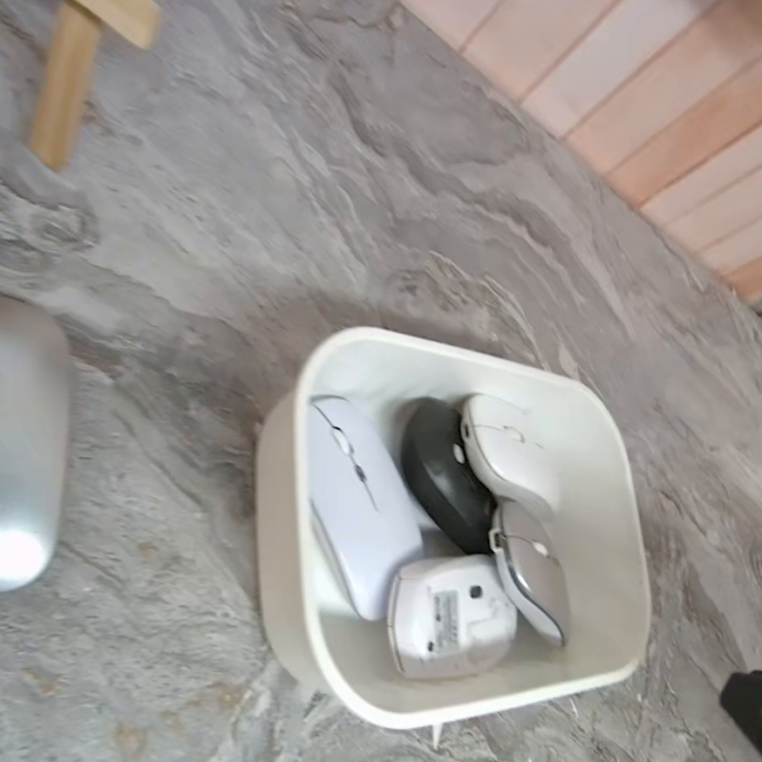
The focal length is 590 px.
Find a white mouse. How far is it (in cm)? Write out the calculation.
Position in the image: (512, 466)
Opposite edges: (478, 395), (532, 509)
Apparent size = sqrt((532 - 478)^2 + (509 - 395)^2) = 126 px
True size ≈ 7.1 cm
Depth = focal length * true size / apparent size = 590 * 7.1 / 126 = 33.2 cm
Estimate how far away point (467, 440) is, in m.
0.326
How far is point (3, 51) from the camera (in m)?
0.264
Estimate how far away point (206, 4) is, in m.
0.334
